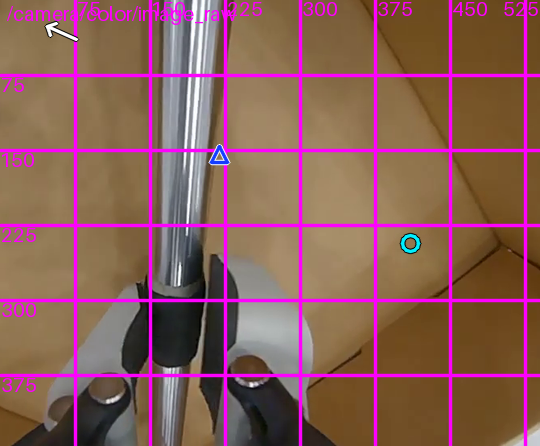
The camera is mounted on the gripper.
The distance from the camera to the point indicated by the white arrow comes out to 0.092 metres.
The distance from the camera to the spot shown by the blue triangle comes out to 0.122 metres.
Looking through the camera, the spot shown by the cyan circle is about 0.161 metres away.
